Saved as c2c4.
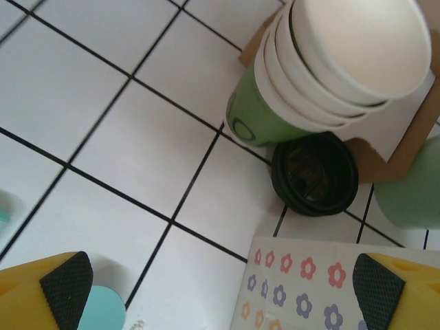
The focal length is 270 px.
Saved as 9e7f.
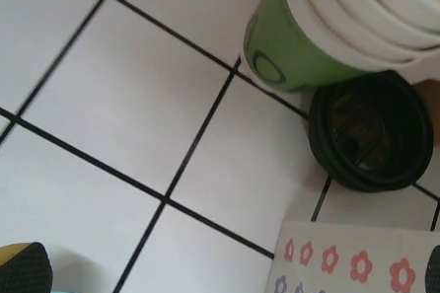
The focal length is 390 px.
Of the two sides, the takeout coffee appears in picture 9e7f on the right.
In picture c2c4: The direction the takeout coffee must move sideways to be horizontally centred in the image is left.
